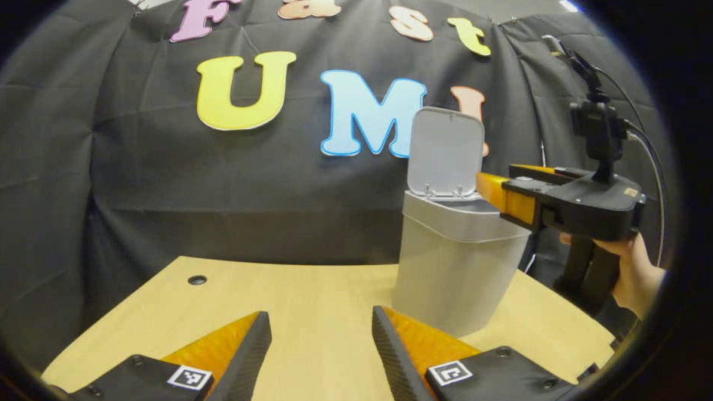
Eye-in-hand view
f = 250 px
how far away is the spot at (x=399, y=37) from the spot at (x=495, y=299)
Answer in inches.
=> Straight line: 40.8 in.
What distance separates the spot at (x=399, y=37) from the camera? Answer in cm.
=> I'd estimate 76.3 cm.
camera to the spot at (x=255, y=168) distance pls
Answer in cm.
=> I'd estimate 70.4 cm.
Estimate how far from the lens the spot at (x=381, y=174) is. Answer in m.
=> The camera is 0.802 m from the spot at (x=381, y=174).
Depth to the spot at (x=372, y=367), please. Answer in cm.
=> It's 32.5 cm away.
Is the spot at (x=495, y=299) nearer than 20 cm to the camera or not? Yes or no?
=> no
